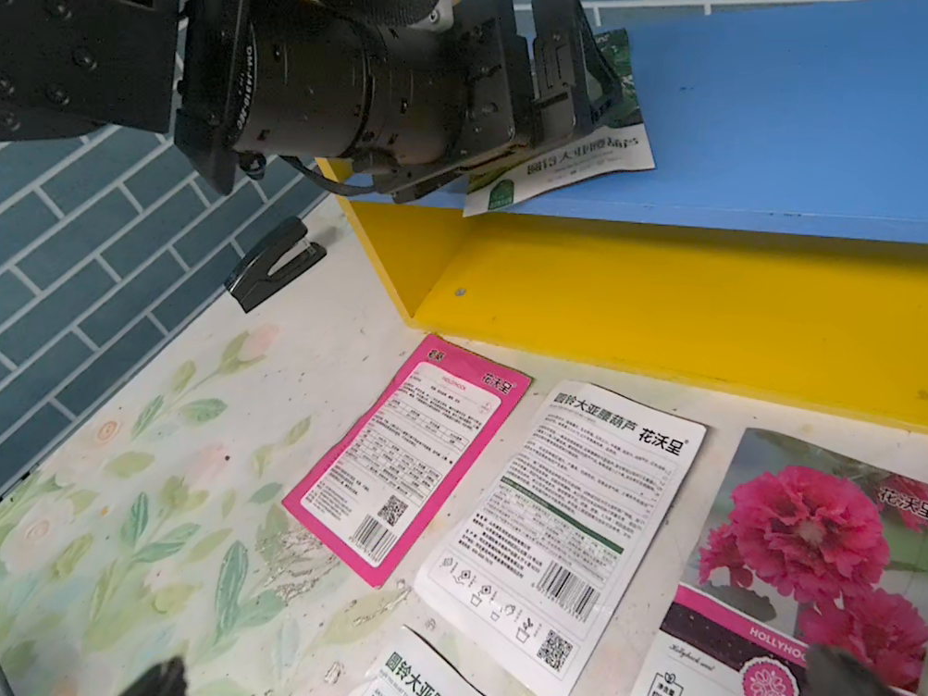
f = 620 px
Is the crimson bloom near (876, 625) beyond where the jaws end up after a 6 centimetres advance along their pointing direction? yes
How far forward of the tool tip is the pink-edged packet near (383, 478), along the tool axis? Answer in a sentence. In the gripper's forward direction, the gap from the tips to the pink-edged packet near (383, 478) measures 11.6 inches.
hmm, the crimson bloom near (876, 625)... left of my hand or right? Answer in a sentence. The crimson bloom near (876, 625) lies to the gripper's right.
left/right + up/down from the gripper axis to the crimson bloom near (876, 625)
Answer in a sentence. The alignment correction needed for the crimson bloom near (876, 625) in gripper coordinates is 7.5 inches right and 6.7 inches down.
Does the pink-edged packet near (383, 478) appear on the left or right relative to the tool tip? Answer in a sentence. The side of the gripper that the pink-edged packet near (383, 478) is on is the left.
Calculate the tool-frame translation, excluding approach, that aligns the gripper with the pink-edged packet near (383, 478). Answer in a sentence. The sideways and vertical offset from the gripper's axis to the pink-edged packet near (383, 478) is 2.9 inches left and 8.2 inches down.
